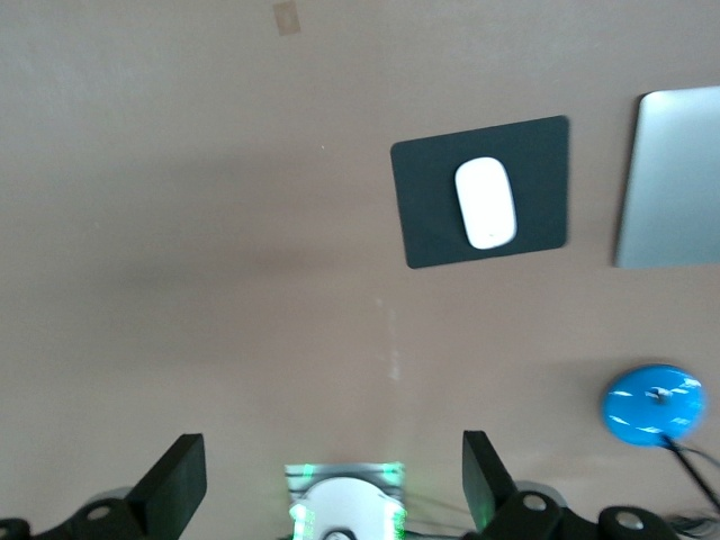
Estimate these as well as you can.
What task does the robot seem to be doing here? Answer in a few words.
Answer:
Possibly handling items on a desk
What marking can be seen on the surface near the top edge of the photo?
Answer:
There is a small tan rectangular patch on the surface.
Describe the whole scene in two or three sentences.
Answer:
A camera looks down on a plain beige-grey surface with a white mouse resting on a dark mouse pad and part of a flat silver item at the right edge. A shiny blue round object with a dark stem sits at the lower right. Along the bottom edge are black gripper parts and a white piece with green light on it.
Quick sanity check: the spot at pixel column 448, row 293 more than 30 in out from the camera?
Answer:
No
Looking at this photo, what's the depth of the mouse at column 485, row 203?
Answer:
Approximately 20.6 in
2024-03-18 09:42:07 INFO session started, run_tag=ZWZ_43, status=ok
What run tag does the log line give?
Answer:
The run tag is ZWZ_43.
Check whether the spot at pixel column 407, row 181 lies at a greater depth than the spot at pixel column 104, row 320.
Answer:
No
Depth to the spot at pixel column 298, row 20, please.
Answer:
Approximately 17.8 in
